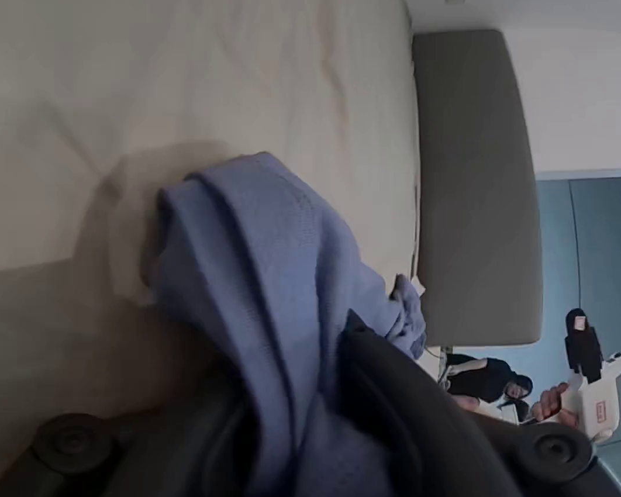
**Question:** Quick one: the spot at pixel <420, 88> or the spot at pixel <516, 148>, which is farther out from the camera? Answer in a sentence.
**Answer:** The spot at pixel <420, 88> is further away.

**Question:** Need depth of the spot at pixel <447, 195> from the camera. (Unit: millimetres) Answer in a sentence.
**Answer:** I'd estimate 1218 millimeters.

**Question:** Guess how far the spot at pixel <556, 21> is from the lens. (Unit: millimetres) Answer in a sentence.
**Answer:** It's 1098 millimeters away.

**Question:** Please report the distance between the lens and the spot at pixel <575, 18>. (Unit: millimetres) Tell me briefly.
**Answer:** Somewhere near 1035 millimeters.

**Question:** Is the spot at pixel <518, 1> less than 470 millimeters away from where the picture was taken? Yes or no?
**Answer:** No.

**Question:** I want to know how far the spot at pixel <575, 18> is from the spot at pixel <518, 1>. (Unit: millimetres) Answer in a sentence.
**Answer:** The distance is about 365 millimeters.

